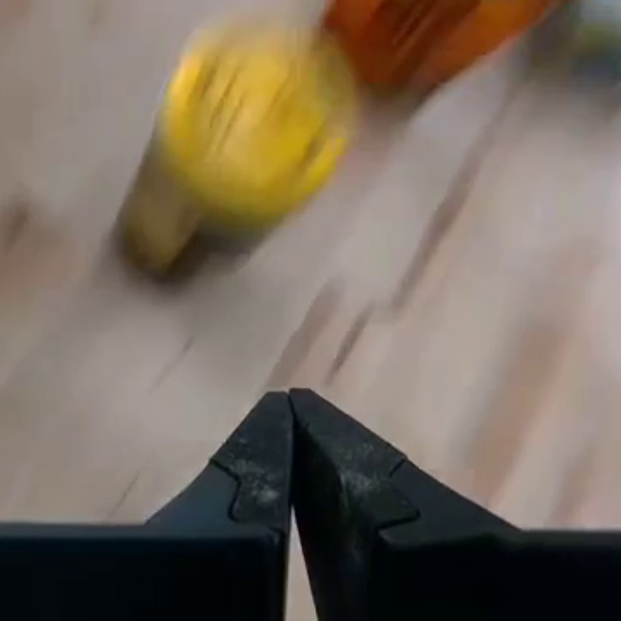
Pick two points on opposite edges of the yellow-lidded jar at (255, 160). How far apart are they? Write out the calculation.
True size ≈ 4.4 cm
Endpoints: (157, 125), (322, 185)
Apparent size = sqrt((322 - 157)^2 + (185 - 125)^2) = 176 px
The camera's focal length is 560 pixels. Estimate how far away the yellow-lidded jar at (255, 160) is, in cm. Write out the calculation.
Distance from the camera = focal length * true size / apparent size = 560 * 4.4 / 176 = 14.0 cm
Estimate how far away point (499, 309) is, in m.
0.293
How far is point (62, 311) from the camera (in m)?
0.224
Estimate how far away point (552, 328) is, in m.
0.302
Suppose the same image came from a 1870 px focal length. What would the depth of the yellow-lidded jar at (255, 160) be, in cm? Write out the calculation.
Distance from the camera = focal length * true size / apparent size = 1870 * 4.4 / 176 = 46.8 cm
